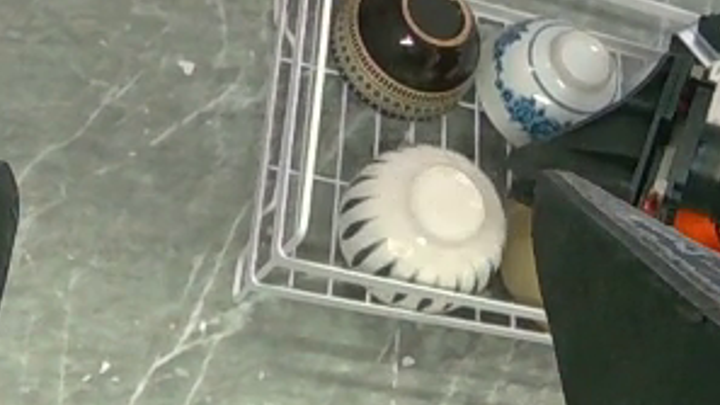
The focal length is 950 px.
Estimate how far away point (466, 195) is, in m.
0.607
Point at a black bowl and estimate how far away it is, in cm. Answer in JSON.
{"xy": [403, 37], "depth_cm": 65.2}
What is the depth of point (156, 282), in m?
0.617
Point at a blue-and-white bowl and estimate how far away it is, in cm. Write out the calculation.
Pixel: (549, 73)
Opposite edges: (480, 107), (603, 42)
Size in pixels = √((603 - 480)² + (107 - 42)²) = 139 px
True size ≈ 10.0 cm
Depth = focal length · true size / size in pixels = 950 · 10.0 / 139 = 68.3 cm
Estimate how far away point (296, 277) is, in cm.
64.8
